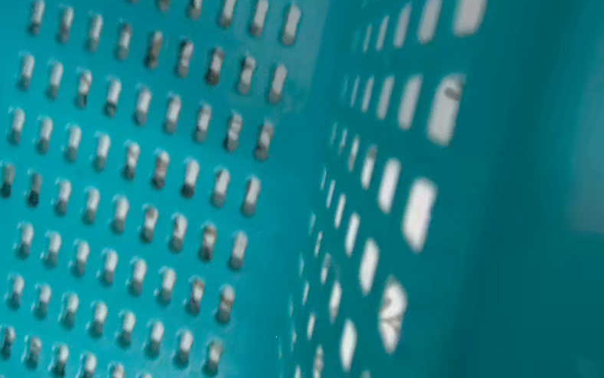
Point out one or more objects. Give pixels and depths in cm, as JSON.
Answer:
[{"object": "slotted basket floor", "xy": [54, 90], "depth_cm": 15.3}]

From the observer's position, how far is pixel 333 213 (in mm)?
115

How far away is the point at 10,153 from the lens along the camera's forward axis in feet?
0.517

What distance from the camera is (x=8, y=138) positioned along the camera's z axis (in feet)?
0.515

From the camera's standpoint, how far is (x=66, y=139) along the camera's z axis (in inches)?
6.09

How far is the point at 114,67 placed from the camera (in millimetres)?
149

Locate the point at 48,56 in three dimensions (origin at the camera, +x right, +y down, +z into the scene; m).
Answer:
(-0.074, -0.037, 0.151)

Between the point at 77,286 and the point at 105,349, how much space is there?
0.020m

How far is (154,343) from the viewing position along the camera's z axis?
16.1 centimetres

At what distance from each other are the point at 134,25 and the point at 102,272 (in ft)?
0.227

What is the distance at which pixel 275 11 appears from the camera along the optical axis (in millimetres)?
141

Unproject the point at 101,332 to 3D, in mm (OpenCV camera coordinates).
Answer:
(-61, 40, 162)

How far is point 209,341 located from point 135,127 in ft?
0.208

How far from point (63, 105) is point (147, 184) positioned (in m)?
0.033

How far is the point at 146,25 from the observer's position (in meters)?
0.146
